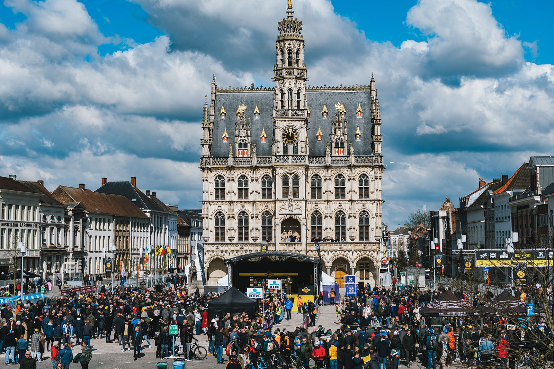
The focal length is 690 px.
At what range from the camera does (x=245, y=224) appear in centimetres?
7169

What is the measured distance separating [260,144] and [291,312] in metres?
30.3

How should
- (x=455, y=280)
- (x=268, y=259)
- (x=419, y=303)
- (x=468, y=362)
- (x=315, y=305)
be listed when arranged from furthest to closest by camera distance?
(x=268, y=259) → (x=315, y=305) → (x=419, y=303) → (x=455, y=280) → (x=468, y=362)

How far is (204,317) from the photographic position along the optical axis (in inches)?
1406

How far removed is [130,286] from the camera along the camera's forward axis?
189ft

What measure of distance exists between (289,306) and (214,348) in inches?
612

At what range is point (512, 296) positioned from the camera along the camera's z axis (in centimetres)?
2867

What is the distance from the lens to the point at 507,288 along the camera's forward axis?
34406 millimetres

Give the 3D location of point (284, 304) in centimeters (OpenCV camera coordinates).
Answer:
(49, 800, 4606)

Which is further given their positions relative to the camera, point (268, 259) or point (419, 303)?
point (268, 259)

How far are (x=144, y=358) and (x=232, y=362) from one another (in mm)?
10339

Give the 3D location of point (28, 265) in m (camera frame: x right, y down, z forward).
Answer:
(-25.73, 8.39, 71.88)

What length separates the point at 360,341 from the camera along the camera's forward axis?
1018 inches

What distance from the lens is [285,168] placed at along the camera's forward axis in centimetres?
7144

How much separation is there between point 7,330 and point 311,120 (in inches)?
1993

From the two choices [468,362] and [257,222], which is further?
[257,222]

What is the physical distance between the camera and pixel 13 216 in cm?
7125

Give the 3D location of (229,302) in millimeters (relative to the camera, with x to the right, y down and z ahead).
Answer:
(-2361, 5829, 34156)

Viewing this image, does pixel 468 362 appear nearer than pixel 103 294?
Yes

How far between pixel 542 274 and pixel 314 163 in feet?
183

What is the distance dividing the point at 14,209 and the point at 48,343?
43953 mm

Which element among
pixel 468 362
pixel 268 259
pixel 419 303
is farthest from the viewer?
pixel 268 259

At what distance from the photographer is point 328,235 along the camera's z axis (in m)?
70.9
